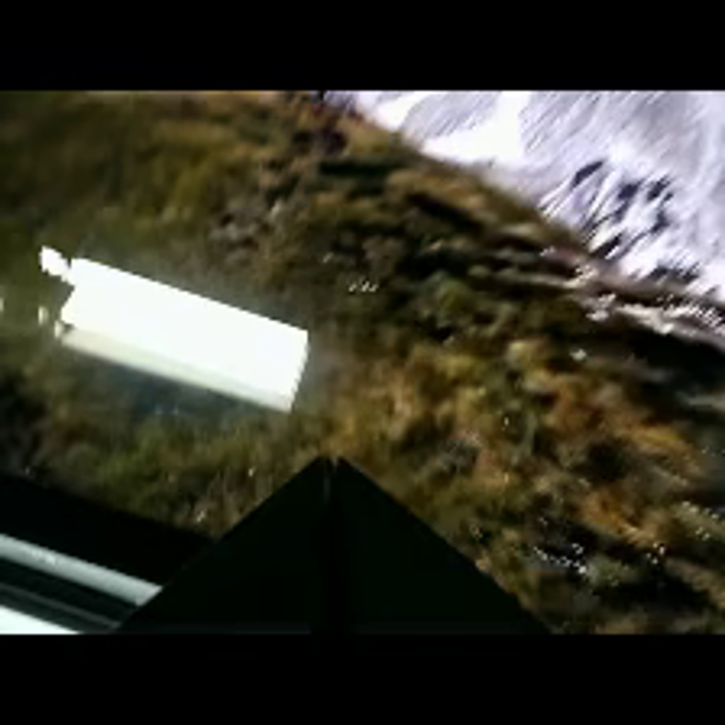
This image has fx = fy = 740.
| point (241, 237) camera range | 406 millimetres |
| point (299, 302) camera range | 404 millimetres |
| point (121, 254) camera range | 418 millimetres |
| point (186, 270) camera range | 413 millimetres |
| point (386, 464) camera range | 403 millimetres |
| point (451, 322) camera range | 391 millimetres |
